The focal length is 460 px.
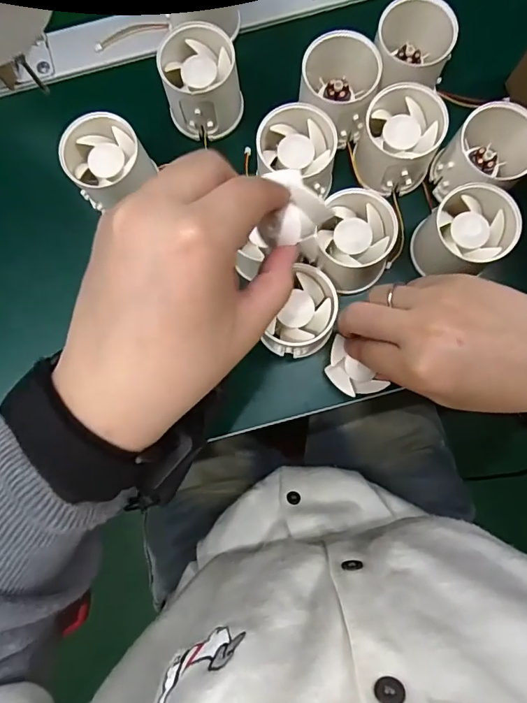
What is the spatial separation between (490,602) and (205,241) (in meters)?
0.21

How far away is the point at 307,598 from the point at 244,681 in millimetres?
60

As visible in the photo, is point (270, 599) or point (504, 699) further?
point (270, 599)

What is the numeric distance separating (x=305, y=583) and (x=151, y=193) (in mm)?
222

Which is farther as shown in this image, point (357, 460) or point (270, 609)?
point (357, 460)

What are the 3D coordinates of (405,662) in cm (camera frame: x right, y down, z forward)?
(6.2, 13.6, 20.3)

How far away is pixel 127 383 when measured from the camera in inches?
6.33

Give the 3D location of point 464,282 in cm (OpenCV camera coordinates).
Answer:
(10.6, -3.6, 24.4)

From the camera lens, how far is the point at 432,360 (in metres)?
0.23

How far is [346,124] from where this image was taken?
1.075 ft

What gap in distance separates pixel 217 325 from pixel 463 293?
0.463ft

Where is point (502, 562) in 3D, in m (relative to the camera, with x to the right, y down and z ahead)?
(0.135, 0.119, 0.261)

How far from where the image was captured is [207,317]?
157 millimetres

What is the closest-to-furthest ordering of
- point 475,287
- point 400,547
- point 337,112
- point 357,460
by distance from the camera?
point 475,287 < point 400,547 < point 337,112 < point 357,460

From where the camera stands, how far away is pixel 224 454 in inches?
20.69

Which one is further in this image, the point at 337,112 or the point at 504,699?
the point at 337,112

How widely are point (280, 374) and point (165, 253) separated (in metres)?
0.20

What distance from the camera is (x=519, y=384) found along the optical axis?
22.4 cm

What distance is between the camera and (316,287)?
300 millimetres

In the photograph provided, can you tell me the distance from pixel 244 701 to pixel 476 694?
3.59 inches

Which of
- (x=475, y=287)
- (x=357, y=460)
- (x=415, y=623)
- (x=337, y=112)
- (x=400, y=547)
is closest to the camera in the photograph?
(x=415, y=623)

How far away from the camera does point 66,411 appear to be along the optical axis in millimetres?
166

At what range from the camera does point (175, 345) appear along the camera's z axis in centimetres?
15.7
